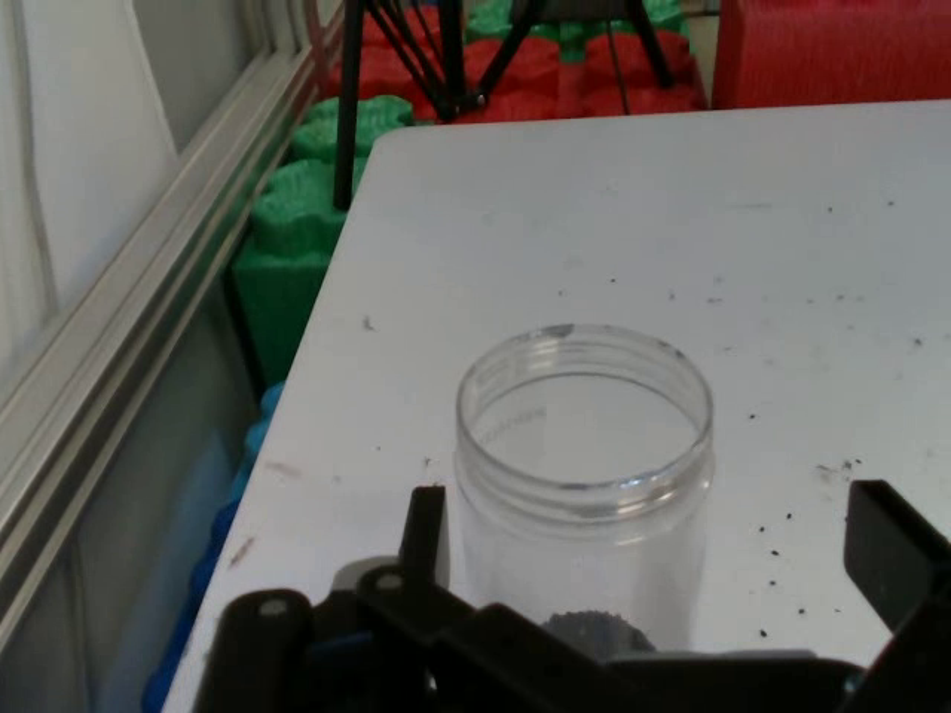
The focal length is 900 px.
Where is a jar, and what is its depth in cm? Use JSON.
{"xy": [586, 422], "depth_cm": 25.4}
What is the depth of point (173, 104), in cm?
83.9
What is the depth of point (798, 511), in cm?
41.4
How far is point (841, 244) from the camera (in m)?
0.588
